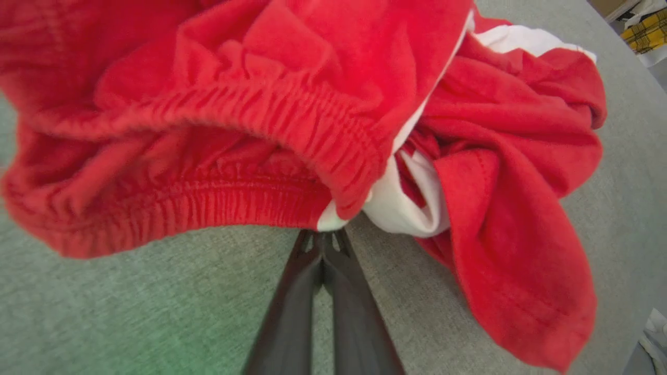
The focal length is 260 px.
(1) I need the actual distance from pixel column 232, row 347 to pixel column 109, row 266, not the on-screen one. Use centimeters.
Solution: 4.8 cm
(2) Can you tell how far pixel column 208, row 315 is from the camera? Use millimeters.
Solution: 83 mm
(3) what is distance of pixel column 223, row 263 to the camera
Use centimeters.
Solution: 8.9 cm
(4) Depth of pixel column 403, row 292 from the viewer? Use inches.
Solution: 4.0 in
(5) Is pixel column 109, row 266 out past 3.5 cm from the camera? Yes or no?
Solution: yes
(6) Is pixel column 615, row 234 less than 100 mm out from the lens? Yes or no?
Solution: no
